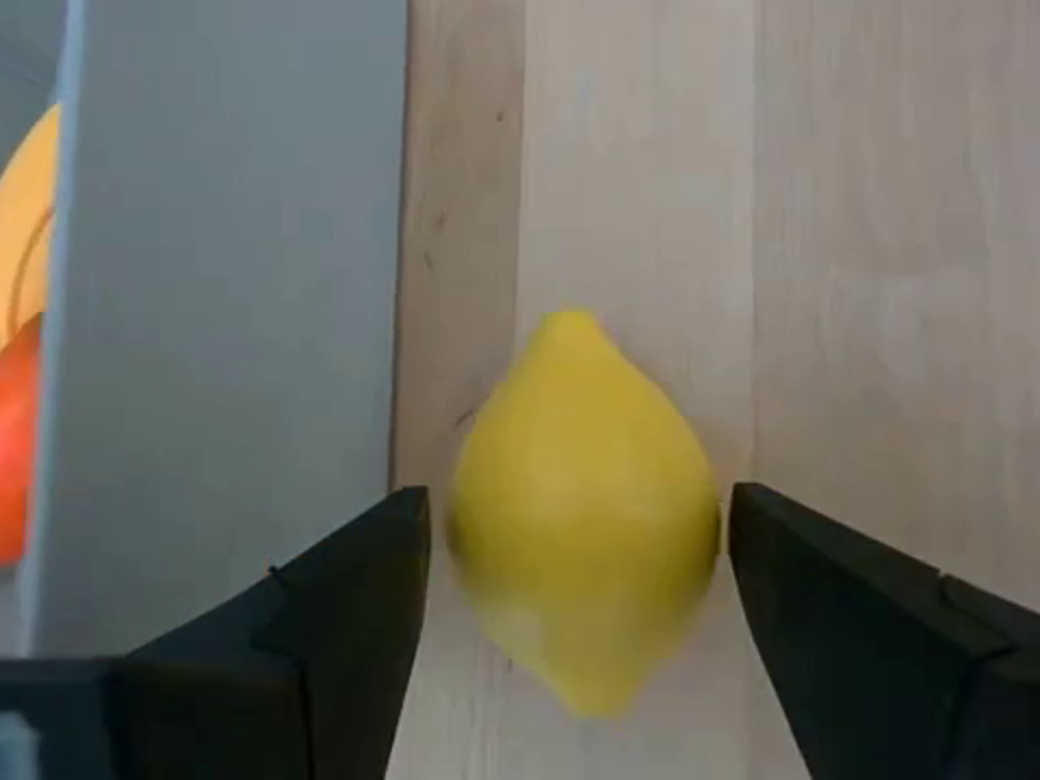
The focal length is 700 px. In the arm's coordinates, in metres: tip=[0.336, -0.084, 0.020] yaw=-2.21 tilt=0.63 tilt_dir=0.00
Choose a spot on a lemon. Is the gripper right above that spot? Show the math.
Lemon: at (583, 510)
Spot straight below the gripper: (579, 513)
Gap right in the image: about 0.005 m
Gap up in the image: about 0.001 m
Image right, in the arm's axes = (cos(yaw), sin(yaw)) = (cos(-2.21), sin(-2.21)) = (-0.597, -0.803)
Image up, in the arm's axes = (-sin(yaw), cos(yaw)) = (0.803, -0.597)
Move = gap right * image right + gap up * image up = 0.005 * (-0.597, -0.803) + 0.001 * (0.803, -0.597) = (-0.002, -0.005) m
New position = tip + move = (0.336, -0.084) + (-0.002, -0.005) = (0.334, -0.089) m
Length of the move = sqrt((-0.002)^2 + (-0.005)^2) = 0.005 m
Lined up (within 0.02 m)? 0.005 < 0.02, so yes
